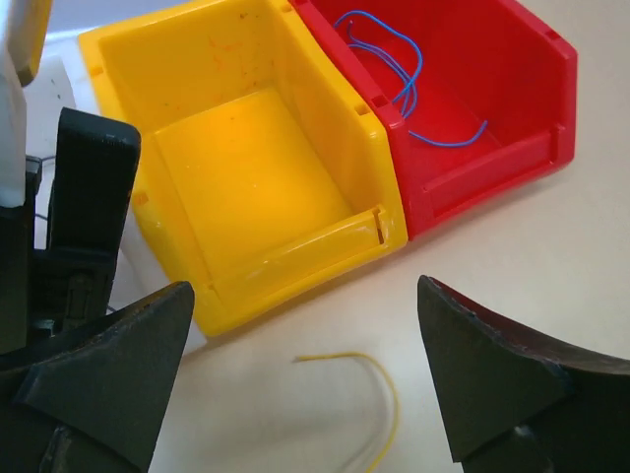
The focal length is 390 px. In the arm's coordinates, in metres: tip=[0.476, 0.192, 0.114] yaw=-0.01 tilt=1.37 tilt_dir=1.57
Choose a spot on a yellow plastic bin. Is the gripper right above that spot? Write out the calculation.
Yellow plastic bin: at (266, 196)
Spot straight below the gripper: (316, 342)
Offset right in the picture ≈ -0.032 m
Offset up in the picture ≈ 0.095 m
Picture right, in the arm's axes = (cos(yaw), sin(yaw)) = (cos(-0.01), sin(-0.01)) = (1.000, -0.010)
Picture up, in the arm's axes = (-sin(yaw), cos(yaw)) = (0.010, 1.000)
Move = offset right · picture right + offset up · picture up = -0.032 · (1.000, -0.010) + 0.095 · (0.010, 1.000) = (-0.031, 0.095) m
Goal = tip + move = (0.476, 0.192) + (-0.031, 0.095) = (0.445, 0.287) m
Distance to move = √((-0.031)² + 0.095²) = 0.100 m
Lined up (within 0.02 m)? 0.100 ≥ 0.02, so no
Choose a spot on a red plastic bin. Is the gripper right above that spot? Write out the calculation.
Red plastic bin: at (499, 68)
Spot straight below the gripper: (316, 342)
Offset right in the picture ≈ 0.123 m
Offset up in the picture ≈ 0.161 m
Picture right, in the arm's axes = (cos(yaw), sin(yaw)) = (cos(-0.01), sin(-0.01)) = (1.000, -0.010)
Picture up, in the arm's axes = (-sin(yaw), cos(yaw)) = (0.010, 1.000)
Move = offset right · picture right + offset up · picture up = 0.123 · (1.000, -0.010) + 0.161 · (0.010, 1.000) = (0.125, 0.160) m
Goal = tip + move = (0.476, 0.192) + (0.125, 0.160) = (0.601, 0.352) m
Distance to move = √(0.125² + 0.160²) = 0.203 m
Lined up (within 0.02 m)? 0.203 ≥ 0.02, so no
